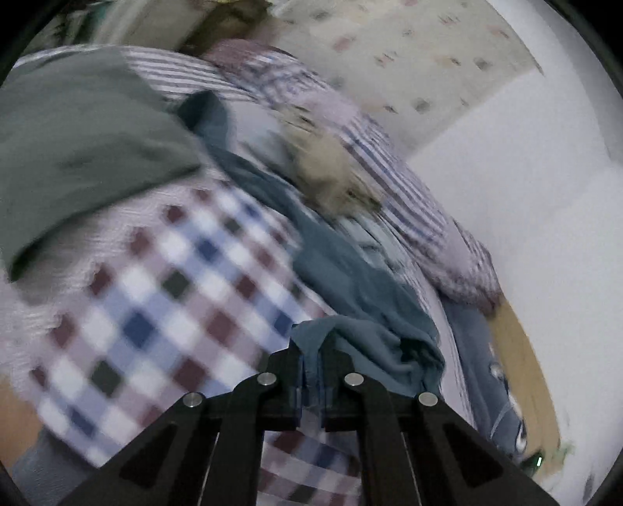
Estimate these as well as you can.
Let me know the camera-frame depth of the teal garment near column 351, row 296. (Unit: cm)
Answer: Maybe 32.0 cm.
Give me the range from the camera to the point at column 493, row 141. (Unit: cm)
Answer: 96.0 cm from the camera.
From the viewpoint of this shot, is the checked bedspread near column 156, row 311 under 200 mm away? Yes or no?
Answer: Yes.
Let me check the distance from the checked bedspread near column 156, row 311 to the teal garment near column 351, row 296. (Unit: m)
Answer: Approximately 0.241 m.
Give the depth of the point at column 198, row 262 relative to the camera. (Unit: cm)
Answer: Somewhere near 19.7 cm.
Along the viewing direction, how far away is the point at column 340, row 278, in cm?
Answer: About 32.5 cm.
